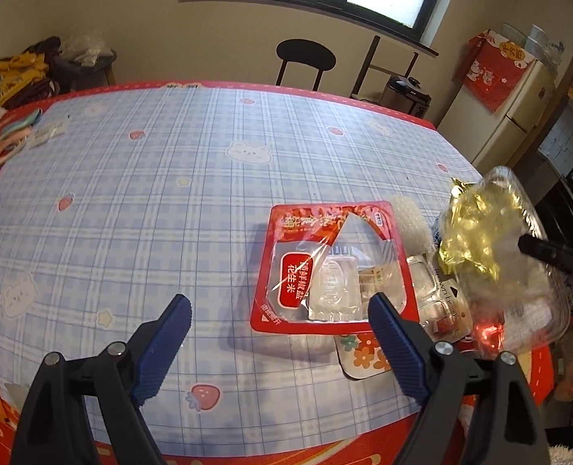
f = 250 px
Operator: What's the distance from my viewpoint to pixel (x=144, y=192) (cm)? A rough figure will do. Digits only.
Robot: 26
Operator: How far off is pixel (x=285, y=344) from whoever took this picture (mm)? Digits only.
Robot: 201
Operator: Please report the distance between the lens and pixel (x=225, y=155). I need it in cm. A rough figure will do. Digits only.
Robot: 32
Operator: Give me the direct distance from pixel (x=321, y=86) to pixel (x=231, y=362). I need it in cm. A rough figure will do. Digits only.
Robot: 149
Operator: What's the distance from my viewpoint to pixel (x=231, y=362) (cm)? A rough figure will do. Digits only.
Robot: 18
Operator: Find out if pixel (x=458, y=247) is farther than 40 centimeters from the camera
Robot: No
